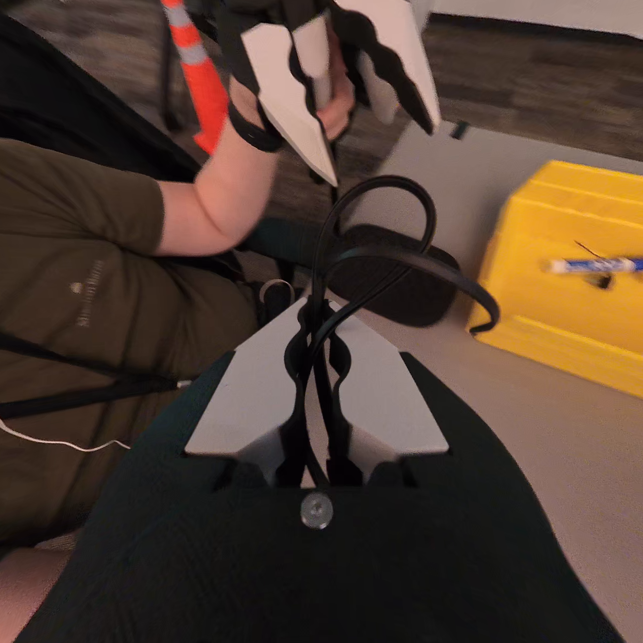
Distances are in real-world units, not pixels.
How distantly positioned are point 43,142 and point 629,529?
80.6 cm

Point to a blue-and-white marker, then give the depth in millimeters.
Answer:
[592, 265], 345 millimeters

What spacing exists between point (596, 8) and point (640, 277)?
2.479 metres

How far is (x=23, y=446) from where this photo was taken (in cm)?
24.3

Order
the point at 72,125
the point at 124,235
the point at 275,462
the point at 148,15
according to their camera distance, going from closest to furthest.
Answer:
1. the point at 275,462
2. the point at 124,235
3. the point at 72,125
4. the point at 148,15

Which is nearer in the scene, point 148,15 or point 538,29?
point 538,29

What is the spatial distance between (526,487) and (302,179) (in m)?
1.655

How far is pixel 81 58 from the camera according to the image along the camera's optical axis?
2.238m

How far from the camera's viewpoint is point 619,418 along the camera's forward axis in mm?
298

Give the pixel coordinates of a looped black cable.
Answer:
[428,215]

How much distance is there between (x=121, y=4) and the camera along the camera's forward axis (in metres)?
2.569

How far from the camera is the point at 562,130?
145.4cm

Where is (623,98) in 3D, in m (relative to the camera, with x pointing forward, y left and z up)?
(1.498, -1.664, 1.229)

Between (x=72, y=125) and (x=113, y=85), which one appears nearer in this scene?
(x=72, y=125)

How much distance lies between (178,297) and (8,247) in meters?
0.157

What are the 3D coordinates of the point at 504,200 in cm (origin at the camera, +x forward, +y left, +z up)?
(42.1, -28.3, 18.9)

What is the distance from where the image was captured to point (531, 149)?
1.489ft

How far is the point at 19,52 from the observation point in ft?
1.095

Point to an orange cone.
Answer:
(204,89)

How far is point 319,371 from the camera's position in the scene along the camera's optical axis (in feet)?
0.396
